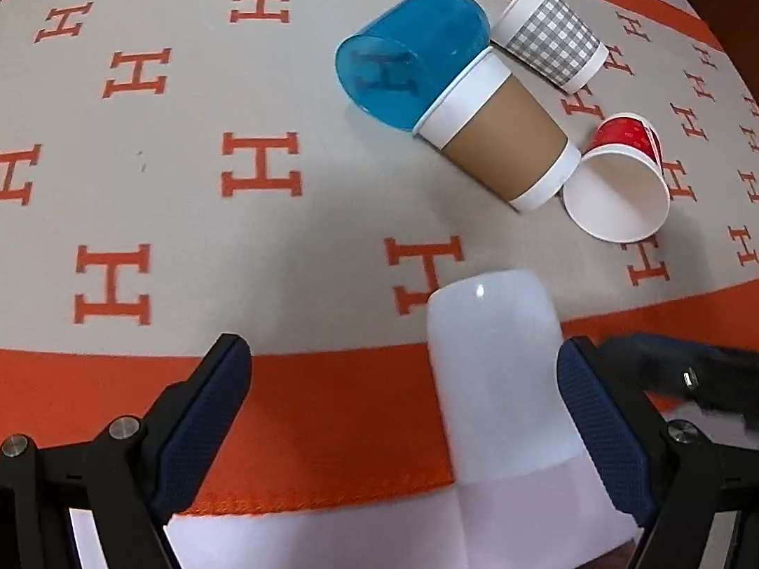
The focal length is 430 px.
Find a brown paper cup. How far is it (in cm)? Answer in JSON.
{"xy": [484, 122], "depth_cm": 22.3}
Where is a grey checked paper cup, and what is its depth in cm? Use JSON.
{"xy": [539, 26], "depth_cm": 29.0}
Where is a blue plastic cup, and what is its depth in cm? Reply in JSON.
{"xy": [426, 62], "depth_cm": 22.8}
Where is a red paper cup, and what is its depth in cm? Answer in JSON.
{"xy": [617, 195], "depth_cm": 25.9}
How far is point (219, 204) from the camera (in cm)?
22.2
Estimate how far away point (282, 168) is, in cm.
24.1
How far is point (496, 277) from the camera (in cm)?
18.9
